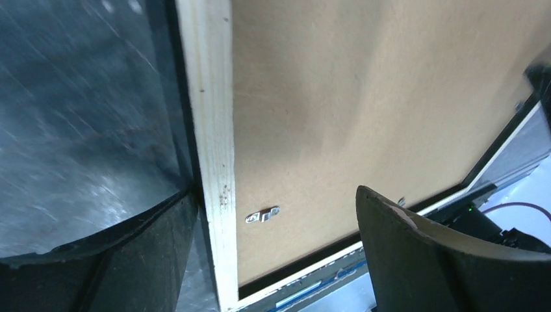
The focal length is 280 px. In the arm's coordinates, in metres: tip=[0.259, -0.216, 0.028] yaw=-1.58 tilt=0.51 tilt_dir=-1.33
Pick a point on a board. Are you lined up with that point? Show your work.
Board: pixel (381, 87)
Spot straight below the gripper: (262, 172)
Offset right in the picture ≈ 0.079 m
Offset up in the picture ≈ 0.033 m
Picture right, in the arm's axes = (cos(yaw), sin(yaw)) = (cos(-1.58), sin(-1.58)) = (-0.009, -1.000)
Picture up, in the arm's axes = (-sin(yaw), cos(yaw)) = (1.000, -0.009)
Move = offset right * picture right + offset up * picture up = 0.079 * (-0.009, -1.000) + 0.033 * (1.000, -0.009) = (0.032, -0.079) m
New position = tip + move = (0.259, -0.216) + (0.032, -0.079) = (0.291, -0.295) m
Distance to move = sqrt(0.032^2 + (-0.079)^2) = 0.085 m
Lined up (within 0.02 m)? 0.085 >= 0.02, so no
